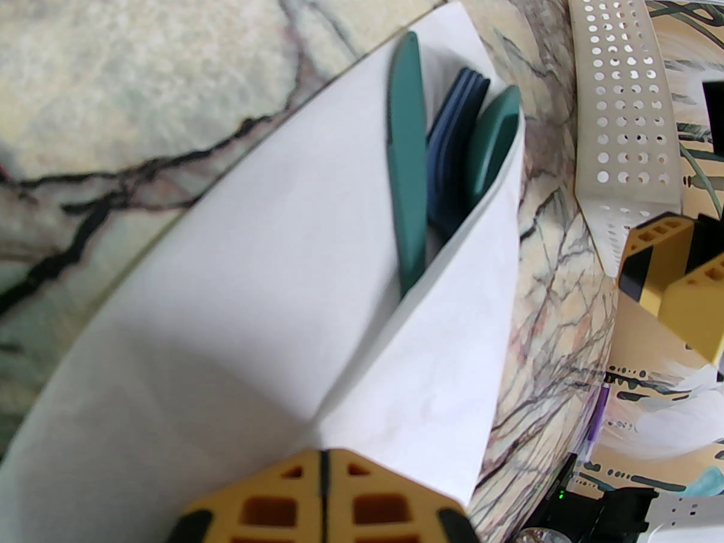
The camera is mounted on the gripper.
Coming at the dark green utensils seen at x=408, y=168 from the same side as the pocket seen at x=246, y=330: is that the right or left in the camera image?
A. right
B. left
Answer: B.
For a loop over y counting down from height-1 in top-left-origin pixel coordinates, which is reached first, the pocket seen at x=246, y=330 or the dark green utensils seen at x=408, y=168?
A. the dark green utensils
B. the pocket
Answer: B.
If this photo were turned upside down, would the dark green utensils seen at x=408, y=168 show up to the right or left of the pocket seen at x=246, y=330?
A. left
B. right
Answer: A.
